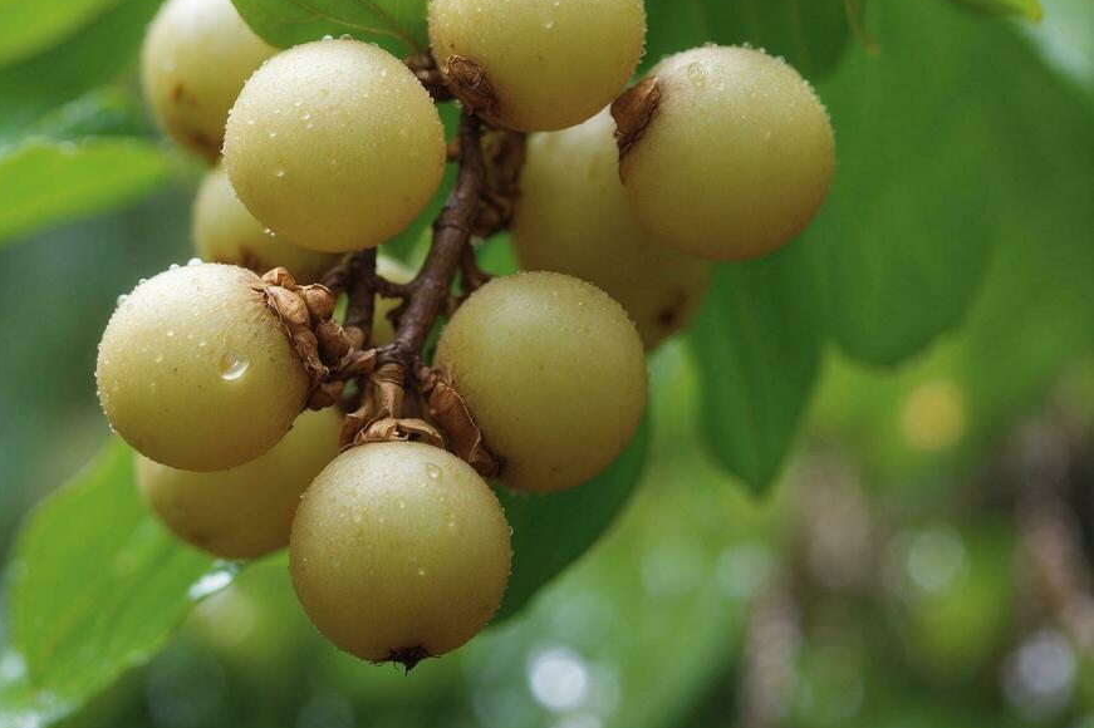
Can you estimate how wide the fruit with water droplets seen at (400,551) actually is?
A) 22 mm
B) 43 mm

A

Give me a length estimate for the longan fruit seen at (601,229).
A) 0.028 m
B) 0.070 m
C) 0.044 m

A

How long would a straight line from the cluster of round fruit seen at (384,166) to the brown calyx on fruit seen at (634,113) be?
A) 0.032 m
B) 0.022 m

A

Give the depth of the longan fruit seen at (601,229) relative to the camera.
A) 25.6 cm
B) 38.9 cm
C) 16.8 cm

A

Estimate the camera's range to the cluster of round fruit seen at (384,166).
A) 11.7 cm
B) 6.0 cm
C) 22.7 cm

C

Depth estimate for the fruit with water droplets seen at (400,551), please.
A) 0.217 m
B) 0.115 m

A

